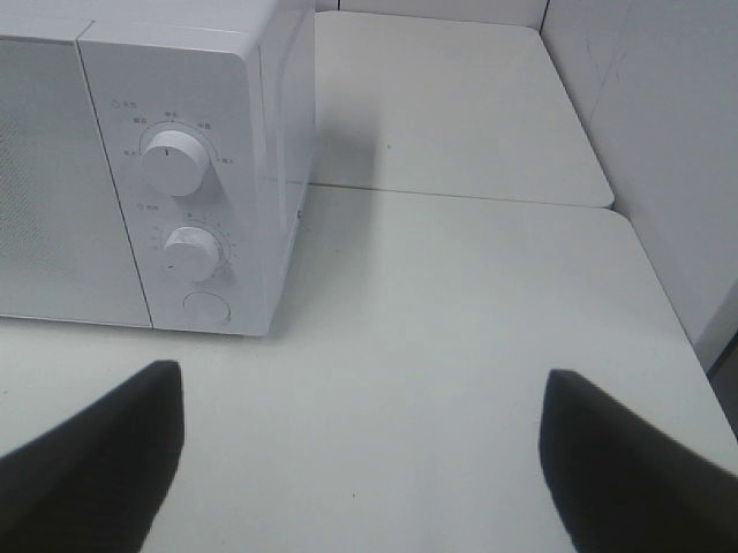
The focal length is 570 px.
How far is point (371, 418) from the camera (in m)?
0.431
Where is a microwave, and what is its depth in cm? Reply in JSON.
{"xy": [157, 120], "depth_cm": 34.2}
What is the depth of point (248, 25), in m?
0.342
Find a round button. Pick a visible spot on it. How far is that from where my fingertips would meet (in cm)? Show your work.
Where the fingertips would meet: pixel (369, 405), depth: about 12.0 cm
Round button: pixel (175, 161), depth: about 34.1 cm
Ahead = object depth - fingertip depth = 34.1 - 12.0 = 22.1 cm
Right of the fingertips: about -11.4 cm
Down from the fingertips: about -8.6 cm
Total distance = sqrt(ahead^2 + right^2 + down^2) = sqrt(22.1^2 + (-11.4)^2 + (-8.6)^2) = 26.3 cm
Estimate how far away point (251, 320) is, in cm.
45.4
